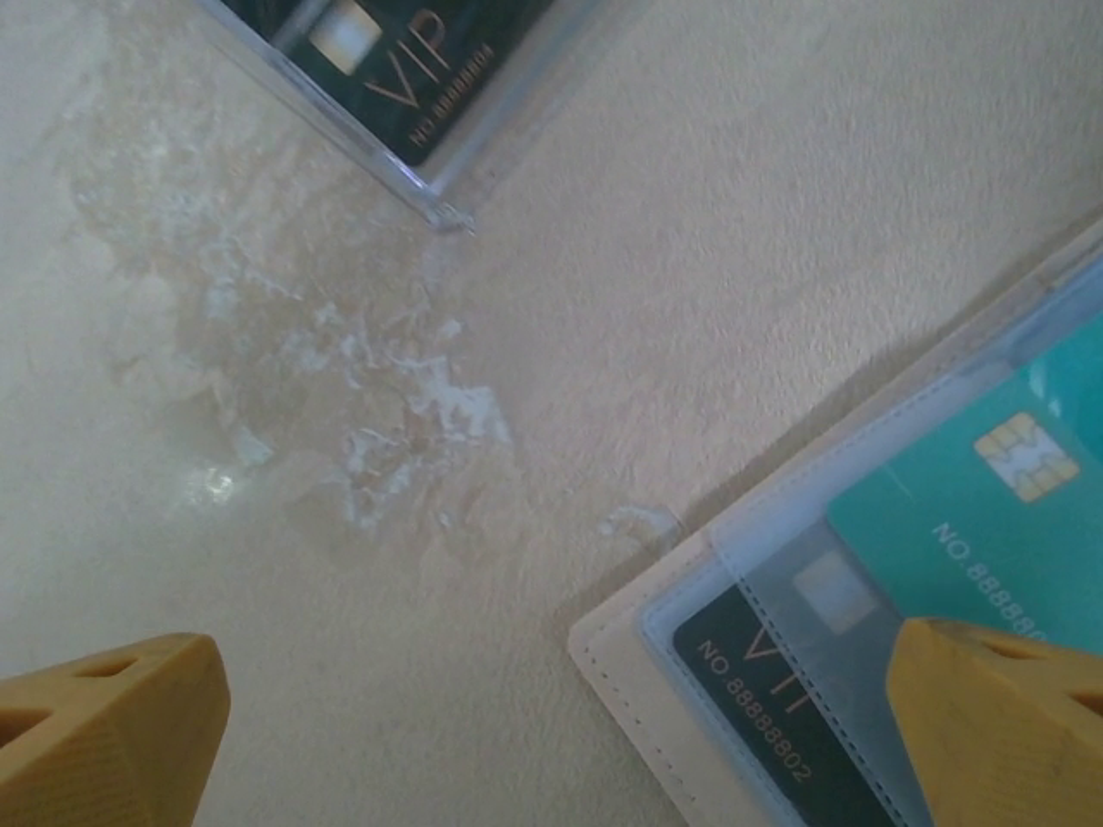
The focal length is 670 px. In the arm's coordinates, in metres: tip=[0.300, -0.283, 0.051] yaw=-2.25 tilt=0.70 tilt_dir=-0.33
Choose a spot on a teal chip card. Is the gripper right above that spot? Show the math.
Teal chip card: at (978, 526)
Going straight down, the gripper lands at: (600, 626)
Offset right in the image ≈ 0.062 m
Offset up in the image ≈ 0.018 m
Image right, in the arm's axes = (cos(yaw), sin(yaw)) = (cos(-2.25), sin(-2.25)) = (-0.628, -0.778)
Image up, in the arm's axes = (-sin(yaw), cos(yaw)) = (0.778, -0.628)
Move = offset right × image right + offset up × image up = 0.062 × (-0.628, -0.778) + 0.018 × (0.778, -0.628) = (-0.025, -0.060) m
Target = tip + move = (0.300, -0.283) + (-0.025, -0.060) = (0.275, -0.343) m
Length of the move = √((-0.025)² + (-0.060)²) = 0.065 m
Lined up (within 0.02 m)? 0.065 ≥ 0.02, so no
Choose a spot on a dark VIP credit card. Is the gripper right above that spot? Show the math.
Dark VIP credit card: at (721, 645)
Going straight down, the gripper lands at: (600, 626)
Offset right in the image ≈ 0.022 m
Offset up in the image ≈ -0.002 m
Image right, in the arm's axes = (cos(yaw), sin(yaw)) = (cos(-2.25), sin(-2.25)) = (-0.628, -0.778)
Image up, in the arm's axes = (-sin(yaw), cos(yaw)) = (0.778, -0.628)
Move = offset right × image right + offset up × image up = 0.022 × (-0.628, -0.778) + (-0.002) × (0.778, -0.628) = (-0.015, -0.016) m
Target = tip + move = (0.300, -0.283) + (-0.015, -0.016) = (0.285, -0.299) m
Length of the move = √((-0.015)² + (-0.016)²) = 0.022 m
Lined up (within 0.02 m)? 0.022 ≥ 0.02, so no
